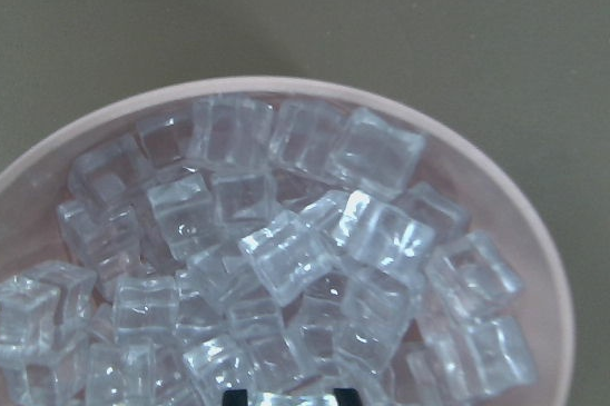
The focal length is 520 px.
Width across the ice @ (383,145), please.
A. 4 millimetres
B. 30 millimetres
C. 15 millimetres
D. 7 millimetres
B.
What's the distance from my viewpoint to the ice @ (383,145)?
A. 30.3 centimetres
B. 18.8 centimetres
B.
